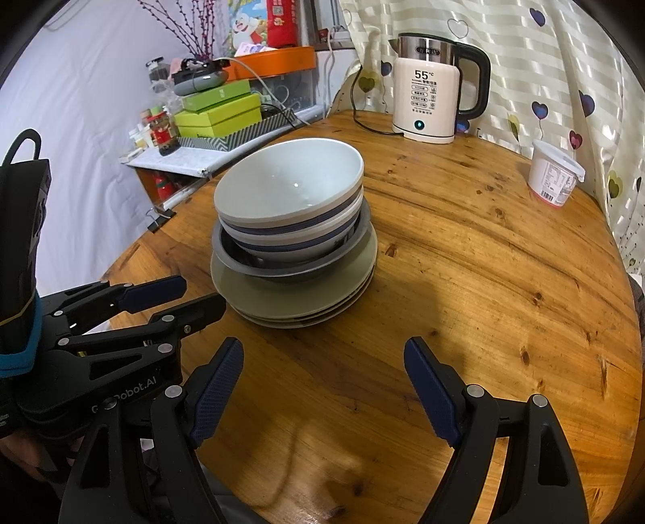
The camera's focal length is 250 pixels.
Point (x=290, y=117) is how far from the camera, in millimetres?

It's 558 millimetres away.

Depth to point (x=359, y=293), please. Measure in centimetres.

Approximately 19.5 centimetres.

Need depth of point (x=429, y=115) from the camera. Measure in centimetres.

About 37.8 centimetres.

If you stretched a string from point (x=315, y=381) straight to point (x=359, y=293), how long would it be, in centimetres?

Around 7.7 centimetres, point to point.

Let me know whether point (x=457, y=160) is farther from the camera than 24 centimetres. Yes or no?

Yes.

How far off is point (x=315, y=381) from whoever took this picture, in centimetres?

Around 16.9 centimetres.

